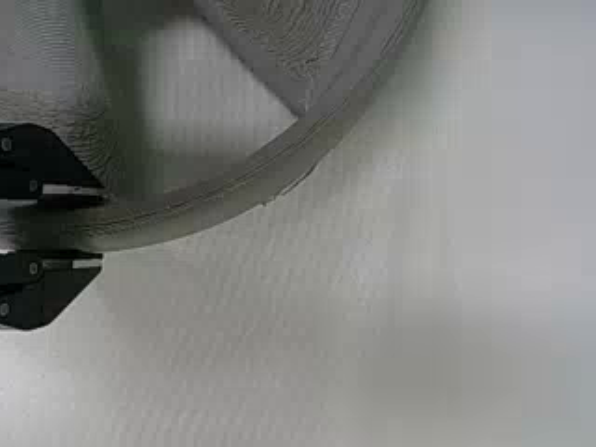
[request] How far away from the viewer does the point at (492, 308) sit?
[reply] 19.9 cm
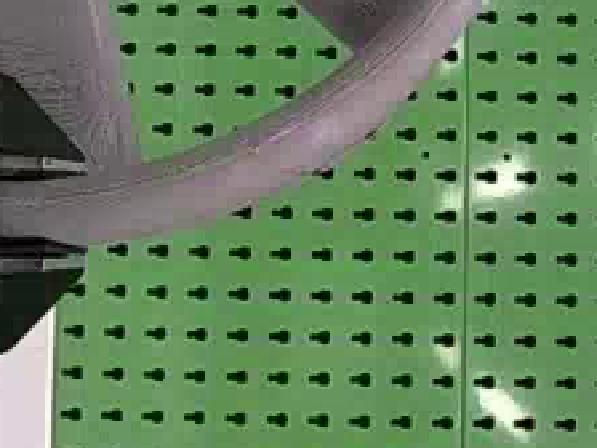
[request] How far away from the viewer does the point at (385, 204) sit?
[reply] 65.3 cm
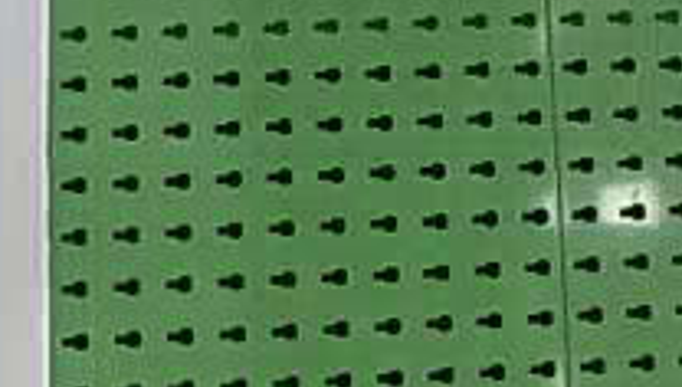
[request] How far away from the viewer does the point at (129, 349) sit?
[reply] 65.3 cm
